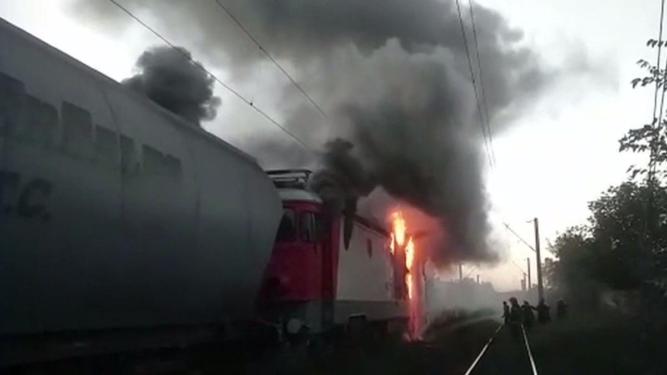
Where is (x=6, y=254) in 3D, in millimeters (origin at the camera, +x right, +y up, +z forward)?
(-2317, -473, 6363)

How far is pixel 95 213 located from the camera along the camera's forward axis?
738 centimetres

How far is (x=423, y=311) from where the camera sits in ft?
106

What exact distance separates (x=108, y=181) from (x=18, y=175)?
1275mm

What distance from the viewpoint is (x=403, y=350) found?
23.4 metres

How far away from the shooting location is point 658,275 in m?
27.9

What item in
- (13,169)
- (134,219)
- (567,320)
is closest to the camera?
(13,169)

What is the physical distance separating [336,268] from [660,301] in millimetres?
20975

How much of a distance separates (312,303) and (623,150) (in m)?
8.56

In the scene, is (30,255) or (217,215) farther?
(217,215)

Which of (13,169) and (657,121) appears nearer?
(13,169)

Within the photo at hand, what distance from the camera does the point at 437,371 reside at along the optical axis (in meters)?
18.3

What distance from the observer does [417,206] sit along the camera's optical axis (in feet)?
86.2

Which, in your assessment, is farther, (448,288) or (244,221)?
(448,288)

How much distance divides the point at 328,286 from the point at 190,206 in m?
7.18

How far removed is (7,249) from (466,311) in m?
69.8

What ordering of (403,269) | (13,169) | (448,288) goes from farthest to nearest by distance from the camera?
(448,288), (403,269), (13,169)

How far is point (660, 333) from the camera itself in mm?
33938

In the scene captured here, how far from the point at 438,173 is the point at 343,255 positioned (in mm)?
9101

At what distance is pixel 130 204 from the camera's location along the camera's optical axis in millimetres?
8070

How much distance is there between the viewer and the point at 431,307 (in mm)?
39031

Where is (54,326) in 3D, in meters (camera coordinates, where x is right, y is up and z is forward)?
(-2.26, -1.12, 7.25)

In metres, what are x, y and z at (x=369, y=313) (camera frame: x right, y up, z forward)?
(0.80, -2.81, 19.98)
